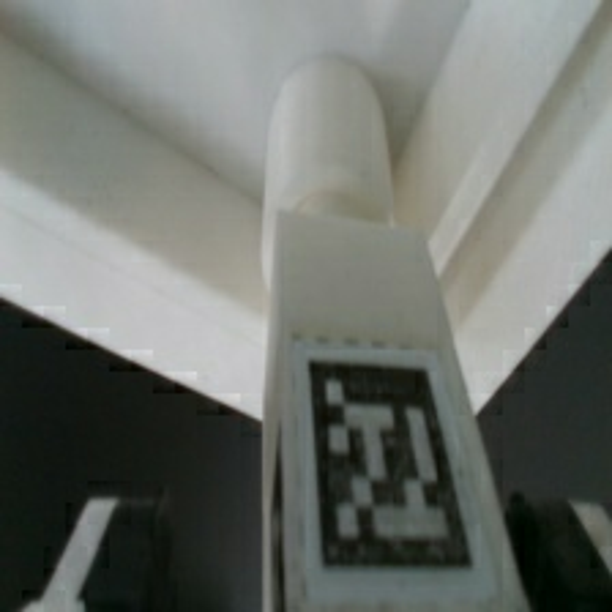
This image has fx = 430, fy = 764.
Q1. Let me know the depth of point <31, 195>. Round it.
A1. 10 cm

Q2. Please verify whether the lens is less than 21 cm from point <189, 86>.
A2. yes

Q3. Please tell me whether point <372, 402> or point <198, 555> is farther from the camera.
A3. point <198, 555>

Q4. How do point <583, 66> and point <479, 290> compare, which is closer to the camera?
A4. point <583, 66>

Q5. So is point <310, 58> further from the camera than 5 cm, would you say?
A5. yes

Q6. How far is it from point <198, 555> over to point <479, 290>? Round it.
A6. 19 cm

